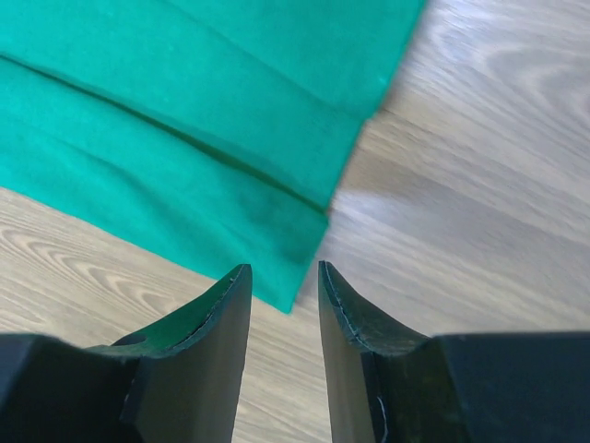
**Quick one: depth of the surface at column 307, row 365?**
25.3 cm or so.

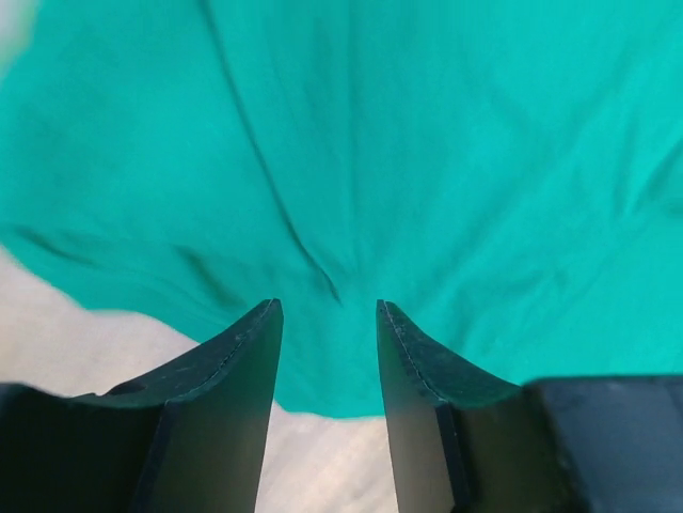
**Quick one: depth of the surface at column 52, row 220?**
20.2 cm or so.

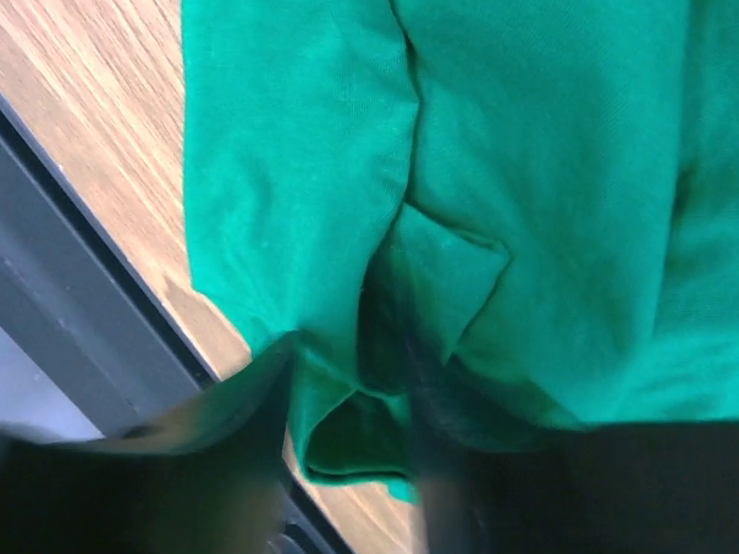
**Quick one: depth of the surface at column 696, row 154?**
10.1 cm or so.

